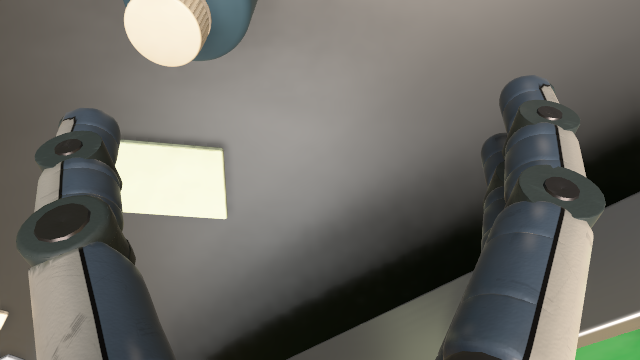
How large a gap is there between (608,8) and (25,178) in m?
0.56

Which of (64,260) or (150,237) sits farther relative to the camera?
(150,237)

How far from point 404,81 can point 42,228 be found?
30.4 cm

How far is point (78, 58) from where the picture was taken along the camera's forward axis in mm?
315

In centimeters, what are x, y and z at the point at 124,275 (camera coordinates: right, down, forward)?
(-3.6, 1.8, 7.0)

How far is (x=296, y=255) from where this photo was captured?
19.53 inches

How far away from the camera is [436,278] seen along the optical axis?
535 millimetres

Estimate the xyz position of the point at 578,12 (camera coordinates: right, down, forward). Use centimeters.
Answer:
(20.0, -13.0, 29.6)

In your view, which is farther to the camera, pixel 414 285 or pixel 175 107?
pixel 414 285

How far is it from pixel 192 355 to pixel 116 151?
686 mm

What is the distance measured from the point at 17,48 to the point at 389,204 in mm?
372

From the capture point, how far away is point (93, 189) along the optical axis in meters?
0.09

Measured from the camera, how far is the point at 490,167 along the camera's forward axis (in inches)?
4.45

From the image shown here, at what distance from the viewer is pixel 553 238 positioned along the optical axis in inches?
2.44

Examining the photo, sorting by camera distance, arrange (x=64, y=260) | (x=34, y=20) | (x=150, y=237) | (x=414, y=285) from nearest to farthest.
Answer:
(x=64, y=260)
(x=34, y=20)
(x=150, y=237)
(x=414, y=285)

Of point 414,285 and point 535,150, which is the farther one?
point 414,285

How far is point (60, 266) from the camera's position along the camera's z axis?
68 millimetres

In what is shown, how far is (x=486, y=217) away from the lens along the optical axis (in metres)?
0.10

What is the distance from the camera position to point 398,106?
0.35m

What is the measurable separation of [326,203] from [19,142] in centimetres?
31.2

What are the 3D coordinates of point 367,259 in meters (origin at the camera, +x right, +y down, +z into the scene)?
(0.063, 0.105, 0.504)

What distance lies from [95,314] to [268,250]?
17.07 inches

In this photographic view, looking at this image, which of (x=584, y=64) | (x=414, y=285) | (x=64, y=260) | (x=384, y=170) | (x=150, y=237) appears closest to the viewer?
(x=64, y=260)
